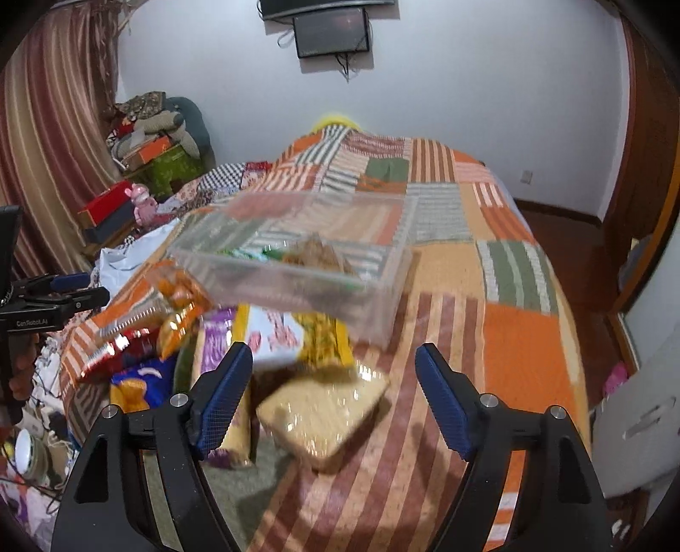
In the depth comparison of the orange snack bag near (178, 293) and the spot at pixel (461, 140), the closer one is the orange snack bag near (178, 293).
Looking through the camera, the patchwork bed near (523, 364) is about 18.0 cm away.
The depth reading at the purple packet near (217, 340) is 17.3 cm.
